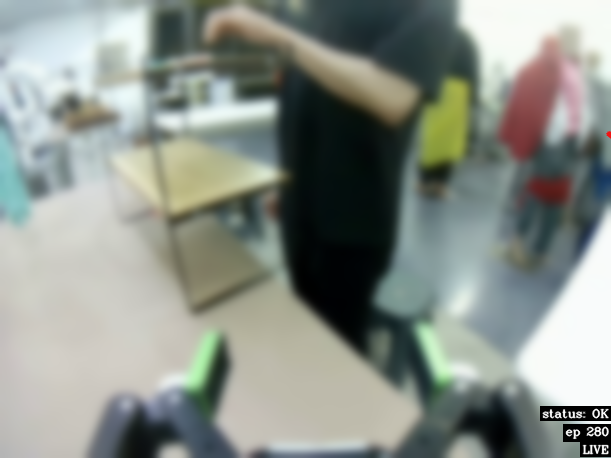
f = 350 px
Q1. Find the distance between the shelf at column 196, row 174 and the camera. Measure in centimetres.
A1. About 53.8 cm.

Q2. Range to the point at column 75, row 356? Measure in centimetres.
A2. About 39.4 cm.

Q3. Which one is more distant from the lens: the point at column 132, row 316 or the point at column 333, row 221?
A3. The point at column 333, row 221.

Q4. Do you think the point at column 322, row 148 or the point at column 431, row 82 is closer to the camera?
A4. The point at column 431, row 82.

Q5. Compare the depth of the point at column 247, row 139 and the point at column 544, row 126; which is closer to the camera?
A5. The point at column 544, row 126.

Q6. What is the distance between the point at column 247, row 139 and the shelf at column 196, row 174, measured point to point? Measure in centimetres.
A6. About 419.2 cm.

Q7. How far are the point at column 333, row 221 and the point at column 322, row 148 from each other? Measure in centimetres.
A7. About 13.9 cm.

